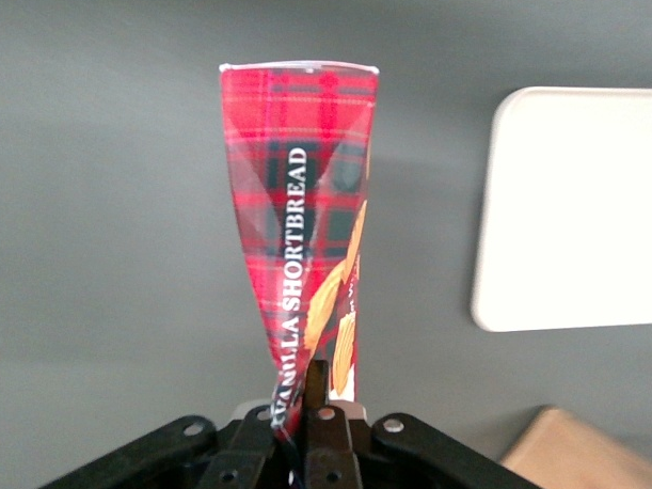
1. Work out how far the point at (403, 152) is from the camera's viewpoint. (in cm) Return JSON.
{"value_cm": 41.7}
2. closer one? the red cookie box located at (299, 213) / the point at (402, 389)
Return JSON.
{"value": "red cookie box located at (299, 213)"}
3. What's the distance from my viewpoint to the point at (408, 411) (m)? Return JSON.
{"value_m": 0.502}
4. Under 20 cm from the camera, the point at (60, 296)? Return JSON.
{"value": false}
